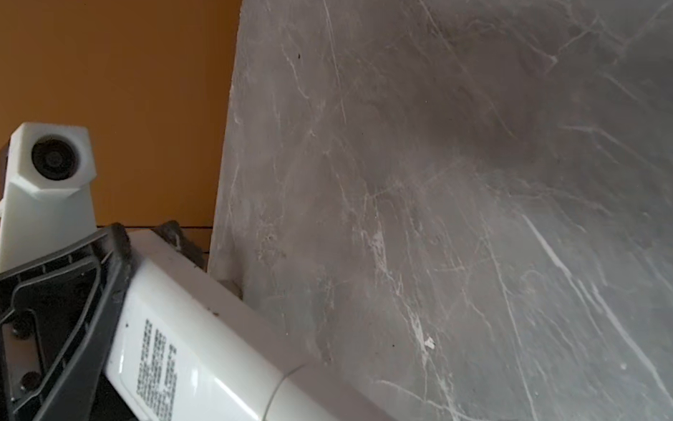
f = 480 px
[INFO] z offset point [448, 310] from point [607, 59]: 7.3 cm.
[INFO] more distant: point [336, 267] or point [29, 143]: Point [336, 267].
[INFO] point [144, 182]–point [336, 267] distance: 35.2 cm.
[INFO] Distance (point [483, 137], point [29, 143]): 22.1 cm.
